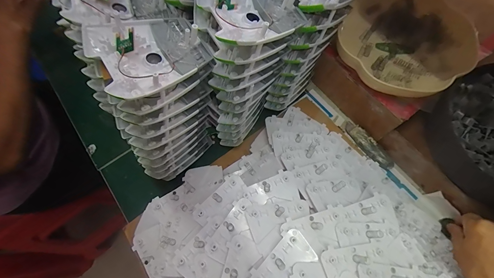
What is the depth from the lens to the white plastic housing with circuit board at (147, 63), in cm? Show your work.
Opposite edges: (87, 57), (207, 45)
Real size parallel to the image plane ≈ 12.5 cm
Size in the image = sqrt((207 - 87)^2 + (57 - 45)^2) = 121 px
Focal length ≈ 240 px
Depth = focal length * real size / size in the image = 240 * 12.5 / 121 = 24.8 cm
